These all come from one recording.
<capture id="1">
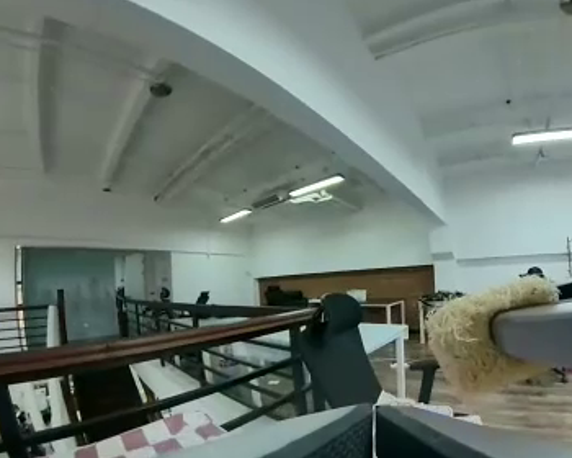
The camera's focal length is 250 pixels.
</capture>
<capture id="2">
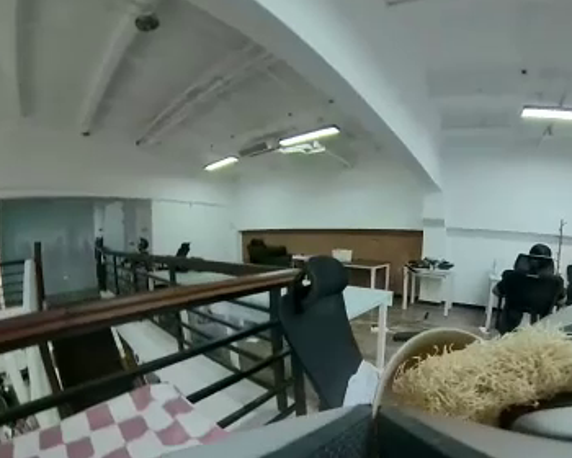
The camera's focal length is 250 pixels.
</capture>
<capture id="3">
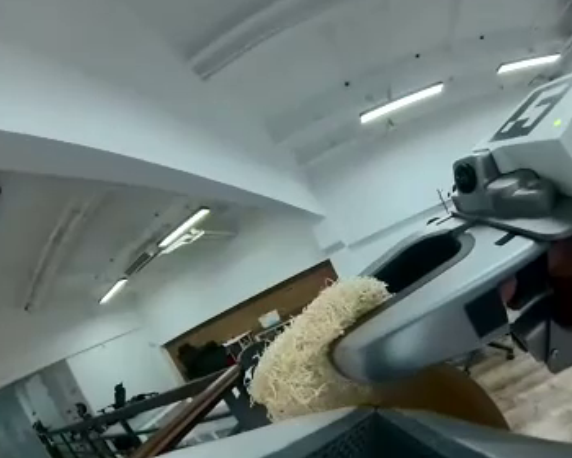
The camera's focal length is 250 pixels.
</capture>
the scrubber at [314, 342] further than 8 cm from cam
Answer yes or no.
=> Yes
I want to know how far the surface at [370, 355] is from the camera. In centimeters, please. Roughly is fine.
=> 10
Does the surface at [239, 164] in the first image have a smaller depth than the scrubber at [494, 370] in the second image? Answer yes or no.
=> No
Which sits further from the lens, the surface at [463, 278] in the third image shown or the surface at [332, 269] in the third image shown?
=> surface at [332, 269] in the third image shown
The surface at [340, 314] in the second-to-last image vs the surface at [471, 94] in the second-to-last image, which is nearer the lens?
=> surface at [340, 314] in the second-to-last image
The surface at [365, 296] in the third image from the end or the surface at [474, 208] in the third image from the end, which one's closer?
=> surface at [474, 208] in the third image from the end
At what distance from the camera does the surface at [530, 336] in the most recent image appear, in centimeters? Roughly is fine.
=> 9
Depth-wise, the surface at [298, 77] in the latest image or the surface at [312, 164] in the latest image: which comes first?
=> surface at [298, 77] in the latest image
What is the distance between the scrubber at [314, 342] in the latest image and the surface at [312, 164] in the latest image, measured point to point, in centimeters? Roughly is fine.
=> 476
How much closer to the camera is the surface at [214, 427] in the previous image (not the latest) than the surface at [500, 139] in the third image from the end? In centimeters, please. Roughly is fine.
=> 238
